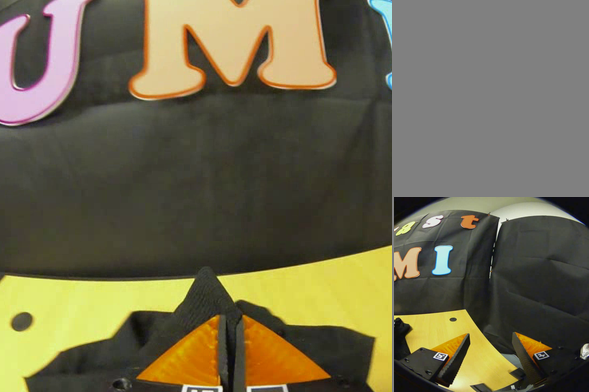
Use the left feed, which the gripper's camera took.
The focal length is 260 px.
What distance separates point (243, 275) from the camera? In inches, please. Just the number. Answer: 17.2
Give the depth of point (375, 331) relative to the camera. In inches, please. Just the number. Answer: 9.4
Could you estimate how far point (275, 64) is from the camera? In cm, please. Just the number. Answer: 34.1
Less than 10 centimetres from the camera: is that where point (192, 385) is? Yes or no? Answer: Yes.
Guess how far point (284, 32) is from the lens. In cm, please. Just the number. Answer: 31.4
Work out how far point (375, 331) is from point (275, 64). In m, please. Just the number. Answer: 0.490
